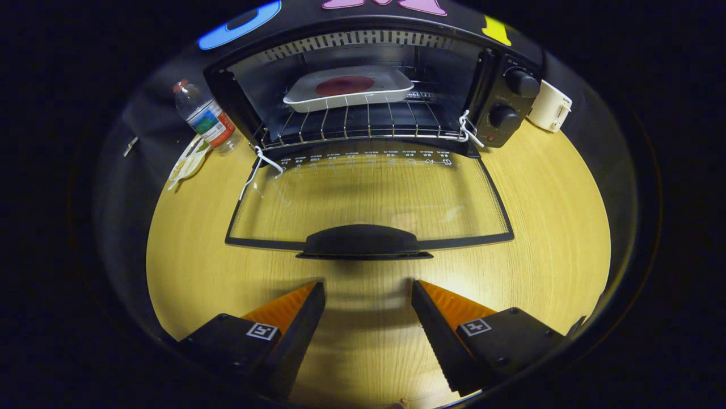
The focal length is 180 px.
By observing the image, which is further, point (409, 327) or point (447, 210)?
point (447, 210)

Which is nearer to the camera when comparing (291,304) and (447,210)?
(291,304)

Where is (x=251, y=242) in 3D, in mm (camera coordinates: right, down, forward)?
(-132, 46, 172)

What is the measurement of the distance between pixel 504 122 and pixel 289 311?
0.291 metres

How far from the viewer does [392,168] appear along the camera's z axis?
210mm

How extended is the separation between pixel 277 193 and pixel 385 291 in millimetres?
172

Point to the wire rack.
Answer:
(363, 122)

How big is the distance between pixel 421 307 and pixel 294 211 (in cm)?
16.4

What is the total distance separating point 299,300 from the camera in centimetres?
10.9

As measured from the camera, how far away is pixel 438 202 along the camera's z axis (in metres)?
0.187

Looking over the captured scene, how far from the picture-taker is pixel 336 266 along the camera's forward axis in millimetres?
163

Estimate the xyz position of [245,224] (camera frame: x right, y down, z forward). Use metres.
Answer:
(-0.148, 0.024, 0.183)

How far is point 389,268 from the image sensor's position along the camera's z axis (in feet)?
0.526

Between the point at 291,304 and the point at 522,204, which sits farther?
the point at 522,204

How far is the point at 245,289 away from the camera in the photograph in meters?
0.150

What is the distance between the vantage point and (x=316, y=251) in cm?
16.6

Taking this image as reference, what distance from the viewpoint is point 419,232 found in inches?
6.83

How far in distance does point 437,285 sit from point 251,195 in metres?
0.244

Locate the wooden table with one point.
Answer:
(539, 227)
